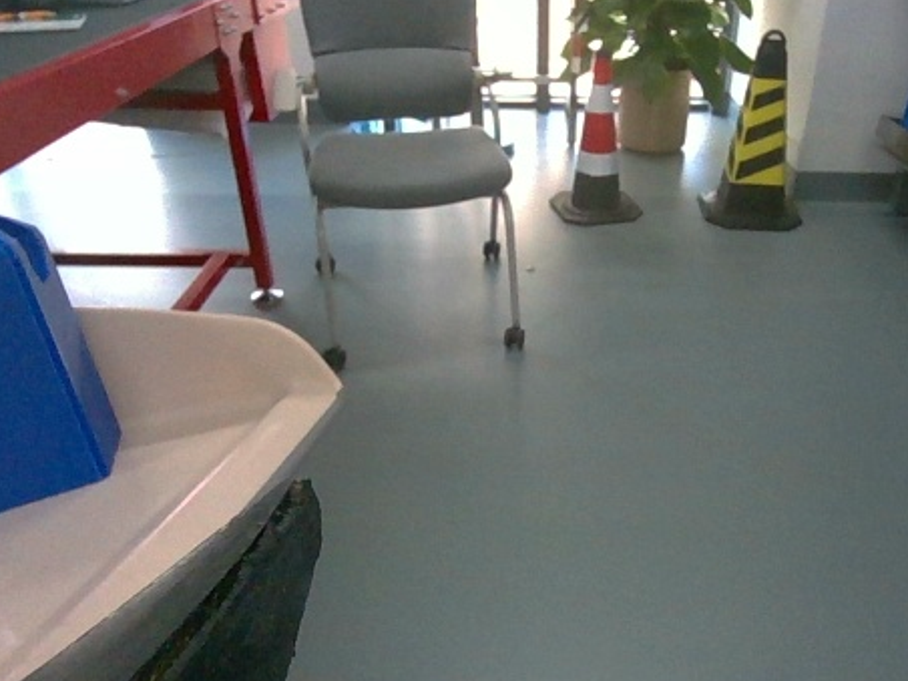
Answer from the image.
Give me the fingertip distance to the tray @ 137,473. (Unit: centimeters) Round it.
23
